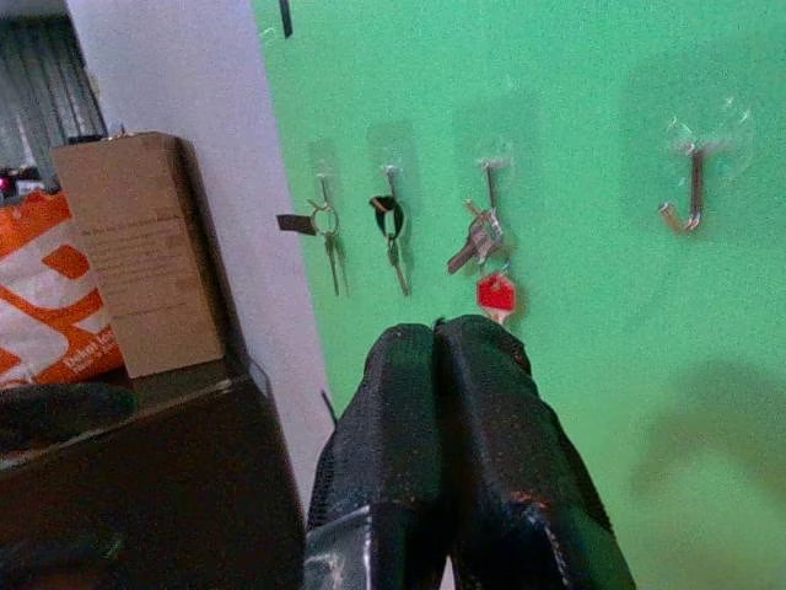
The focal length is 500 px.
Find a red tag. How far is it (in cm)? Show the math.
Location: (495, 288)
Endpoints: (480, 279), (512, 311)
Size in the image = √((512 − 480)² + (311 − 279)²) = 45 px
Actual size ≈ 2.1 cm
Distance = focal length × actual size / size in the image = 500 × 2.1 / 45 = 23.3 cm
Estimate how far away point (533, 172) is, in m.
0.19
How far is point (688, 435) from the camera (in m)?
0.16
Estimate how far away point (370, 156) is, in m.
0.30
